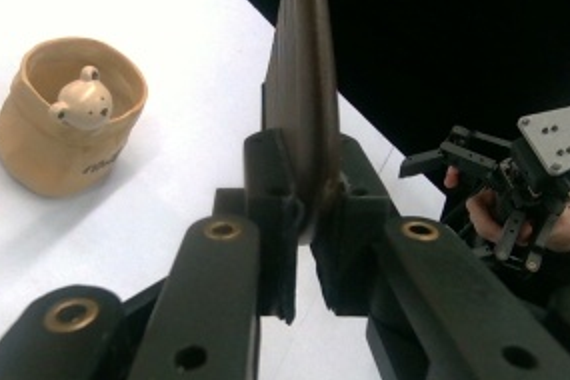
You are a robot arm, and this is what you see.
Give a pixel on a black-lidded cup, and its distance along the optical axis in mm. This photo doesn't show any black-lidded cup.
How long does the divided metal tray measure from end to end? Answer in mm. I don't see the divided metal tray anywhere in the frame.
